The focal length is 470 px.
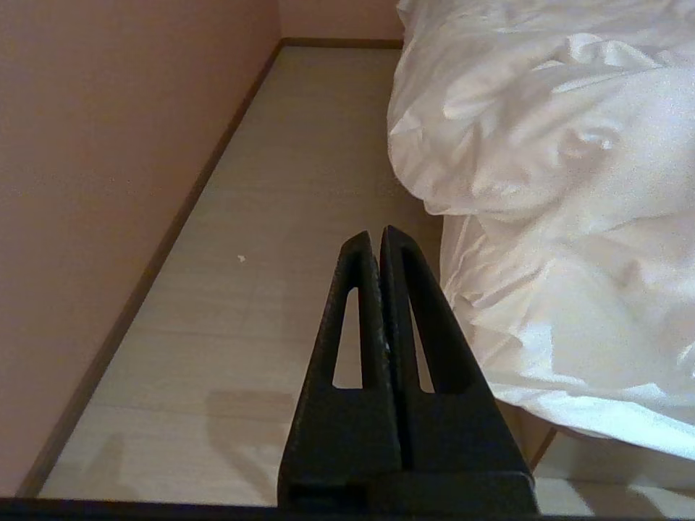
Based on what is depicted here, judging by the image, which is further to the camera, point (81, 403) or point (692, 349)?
point (81, 403)

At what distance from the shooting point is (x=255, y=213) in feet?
4.445

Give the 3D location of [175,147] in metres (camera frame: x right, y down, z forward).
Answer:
(-0.463, -0.305, 1.261)

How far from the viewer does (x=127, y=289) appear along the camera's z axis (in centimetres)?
106.3

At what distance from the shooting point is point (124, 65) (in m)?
1.000

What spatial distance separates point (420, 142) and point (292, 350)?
560mm

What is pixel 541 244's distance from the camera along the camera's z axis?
1.532 feet

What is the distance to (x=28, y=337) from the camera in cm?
76.8

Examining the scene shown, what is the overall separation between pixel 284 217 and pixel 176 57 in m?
0.505

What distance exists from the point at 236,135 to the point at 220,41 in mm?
306

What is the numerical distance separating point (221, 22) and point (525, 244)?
141.7cm

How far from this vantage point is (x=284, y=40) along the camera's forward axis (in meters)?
2.338

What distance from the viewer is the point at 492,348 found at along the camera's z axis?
0.458 m

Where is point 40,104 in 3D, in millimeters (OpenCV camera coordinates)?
(-510, -259, 766)

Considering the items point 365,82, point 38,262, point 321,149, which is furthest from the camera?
point 365,82

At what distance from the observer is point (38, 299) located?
786 mm

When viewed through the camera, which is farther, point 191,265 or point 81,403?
point 191,265
